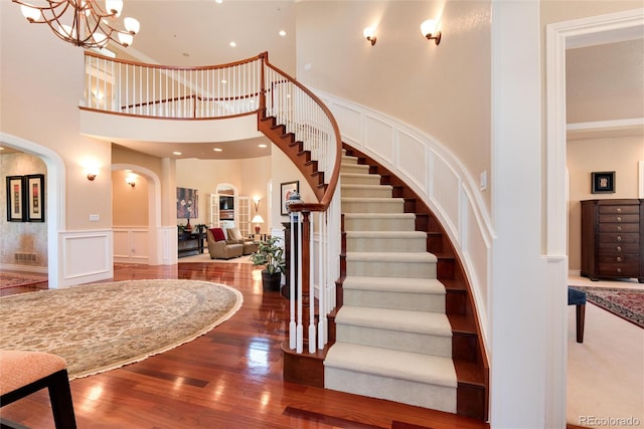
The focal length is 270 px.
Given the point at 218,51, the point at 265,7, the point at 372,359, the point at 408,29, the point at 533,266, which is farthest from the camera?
the point at 218,51

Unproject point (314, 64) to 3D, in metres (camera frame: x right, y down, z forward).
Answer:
(-0.15, -2.90, 5.21)

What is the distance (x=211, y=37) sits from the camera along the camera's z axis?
6.46 m

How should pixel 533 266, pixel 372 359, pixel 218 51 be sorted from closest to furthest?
pixel 533 266
pixel 372 359
pixel 218 51

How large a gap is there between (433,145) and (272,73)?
3.16m

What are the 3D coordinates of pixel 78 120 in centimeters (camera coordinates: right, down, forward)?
(-430, -168, 477)

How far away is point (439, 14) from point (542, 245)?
2.71 metres

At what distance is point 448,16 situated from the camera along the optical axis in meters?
2.62

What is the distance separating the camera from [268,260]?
14.4ft

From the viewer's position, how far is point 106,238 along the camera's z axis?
17.0 feet

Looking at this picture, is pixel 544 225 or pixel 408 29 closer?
pixel 544 225

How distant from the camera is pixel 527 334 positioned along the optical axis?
1.37 m

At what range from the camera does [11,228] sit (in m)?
5.84

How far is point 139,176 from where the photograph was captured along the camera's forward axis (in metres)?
7.14

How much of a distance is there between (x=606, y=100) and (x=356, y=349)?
473 cm

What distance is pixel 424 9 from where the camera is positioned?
326 cm

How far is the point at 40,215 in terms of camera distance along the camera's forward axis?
5.55 metres

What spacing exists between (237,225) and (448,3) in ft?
33.8

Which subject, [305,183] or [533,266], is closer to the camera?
[533,266]

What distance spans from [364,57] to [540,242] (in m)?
4.17

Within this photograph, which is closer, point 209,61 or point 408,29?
point 408,29

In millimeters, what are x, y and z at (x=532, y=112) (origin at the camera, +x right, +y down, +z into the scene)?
(1083, -527, 1384)

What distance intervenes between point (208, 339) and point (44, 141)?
4471 mm
